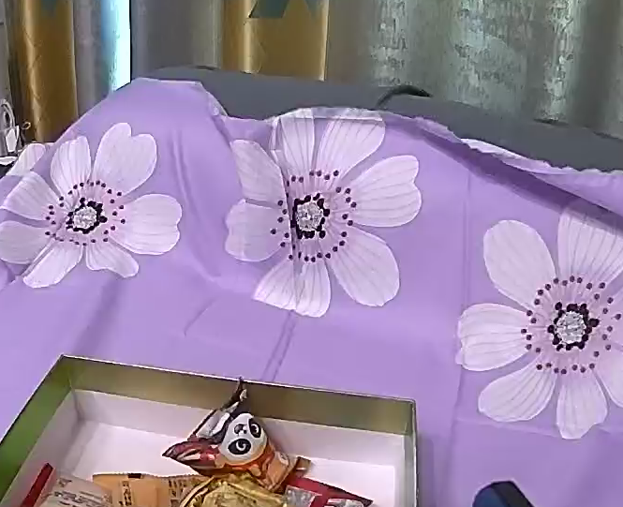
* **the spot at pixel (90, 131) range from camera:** 0.711 m.
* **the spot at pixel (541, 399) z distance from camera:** 0.497 m.
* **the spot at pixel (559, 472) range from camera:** 0.417 m.
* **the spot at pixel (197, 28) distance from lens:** 1.059 m.
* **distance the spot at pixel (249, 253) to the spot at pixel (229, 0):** 0.594 m.
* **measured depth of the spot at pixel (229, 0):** 0.998 m.
